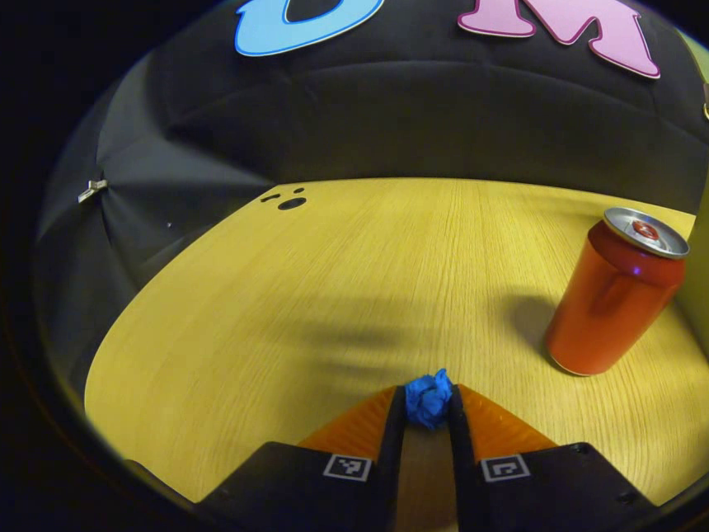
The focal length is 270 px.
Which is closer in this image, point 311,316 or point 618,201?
point 311,316

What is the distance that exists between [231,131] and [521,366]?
0.655 meters

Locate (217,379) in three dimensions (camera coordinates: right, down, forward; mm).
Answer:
(-123, 103, 183)

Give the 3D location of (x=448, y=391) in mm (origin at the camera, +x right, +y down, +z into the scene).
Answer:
(48, 78, 122)

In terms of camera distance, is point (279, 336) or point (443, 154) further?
point (443, 154)

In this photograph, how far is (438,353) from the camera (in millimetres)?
170

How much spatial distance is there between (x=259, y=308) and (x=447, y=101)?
0.416 metres

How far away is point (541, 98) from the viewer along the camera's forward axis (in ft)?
0.838

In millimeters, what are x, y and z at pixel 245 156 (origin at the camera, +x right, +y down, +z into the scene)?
(-263, -273, 517)

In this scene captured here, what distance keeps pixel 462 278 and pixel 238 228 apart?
0.388m

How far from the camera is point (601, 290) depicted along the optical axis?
0.085 meters

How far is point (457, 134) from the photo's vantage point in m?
0.368

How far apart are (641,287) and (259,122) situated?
1.980 ft

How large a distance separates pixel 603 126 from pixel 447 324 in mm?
431

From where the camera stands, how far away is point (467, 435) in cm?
7.7

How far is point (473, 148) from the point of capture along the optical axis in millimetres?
380

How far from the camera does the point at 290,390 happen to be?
168 millimetres

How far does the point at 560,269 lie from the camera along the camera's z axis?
214 mm

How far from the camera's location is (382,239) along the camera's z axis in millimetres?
316

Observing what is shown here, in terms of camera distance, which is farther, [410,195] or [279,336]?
[410,195]

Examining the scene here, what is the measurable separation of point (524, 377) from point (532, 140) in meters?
0.425

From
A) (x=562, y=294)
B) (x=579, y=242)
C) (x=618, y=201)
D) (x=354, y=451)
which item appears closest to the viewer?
(x=354, y=451)

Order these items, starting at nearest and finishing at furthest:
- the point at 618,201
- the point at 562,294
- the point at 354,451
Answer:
the point at 354,451, the point at 562,294, the point at 618,201
